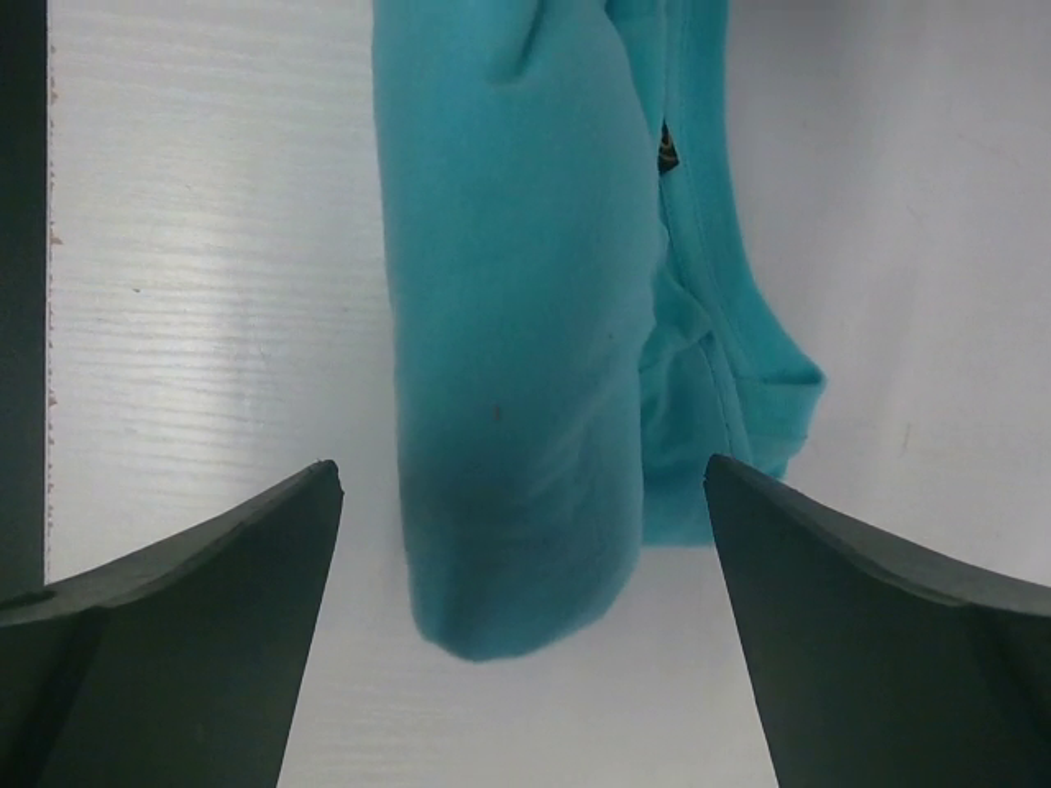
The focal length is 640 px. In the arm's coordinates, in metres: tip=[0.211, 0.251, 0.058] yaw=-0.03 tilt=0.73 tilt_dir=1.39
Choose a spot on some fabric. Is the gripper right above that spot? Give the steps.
Fabric: pixel (564, 417)
Where the gripper would land: (519, 472)
Offset right in the image ≈ 0.008 m
Offset up in the image ≈ 0.016 m
Image right, in the arm's axes = (cos(yaw), sin(yaw)) = (cos(-0.03), sin(-0.03)) = (1.000, -0.030)
Image up, in the arm's axes = (-sin(yaw), cos(yaw)) = (0.030, 1.000)
Move = offset right × image right + offset up × image up = 0.008 × (1.000, -0.030) + 0.016 × (0.030, 1.000) = (0.008, 0.016) m
New position = tip + move = (0.211, 0.251) + (0.008, 0.016) = (0.219, 0.267) m
Distance to move = √(0.008² + 0.016²) = 0.018 m
Lined up (within 0.02 m)? 0.018 < 0.02, so yes
